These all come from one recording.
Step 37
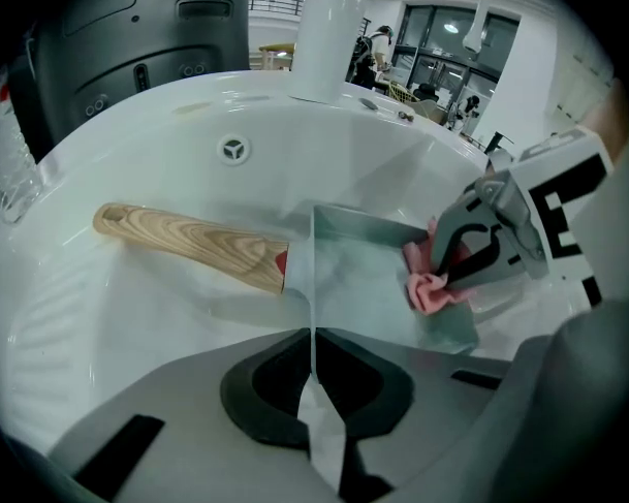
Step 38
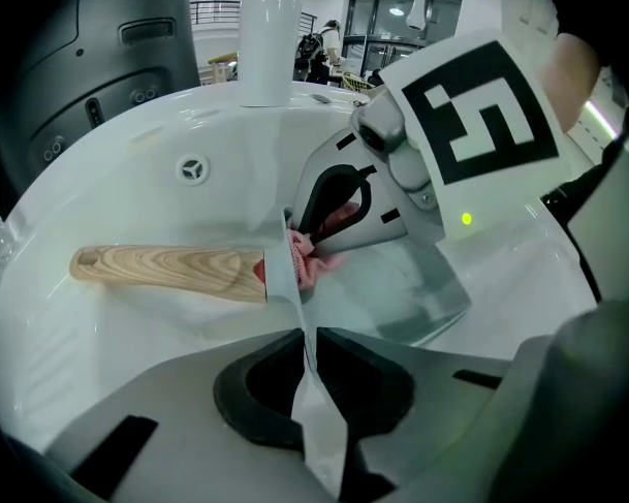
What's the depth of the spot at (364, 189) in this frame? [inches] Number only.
4.2
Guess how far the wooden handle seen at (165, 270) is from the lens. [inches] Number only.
2.9
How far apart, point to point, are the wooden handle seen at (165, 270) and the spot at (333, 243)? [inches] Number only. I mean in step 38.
4.9
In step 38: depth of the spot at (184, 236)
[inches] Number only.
4.7
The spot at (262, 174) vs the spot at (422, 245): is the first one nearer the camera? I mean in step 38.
No
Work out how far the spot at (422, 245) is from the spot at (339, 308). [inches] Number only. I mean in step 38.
3.7
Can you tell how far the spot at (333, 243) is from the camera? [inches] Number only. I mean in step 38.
5.3
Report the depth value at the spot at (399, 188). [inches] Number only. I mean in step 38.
3.3
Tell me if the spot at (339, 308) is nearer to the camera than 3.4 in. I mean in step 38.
No
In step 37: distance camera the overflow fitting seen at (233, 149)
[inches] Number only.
4.1
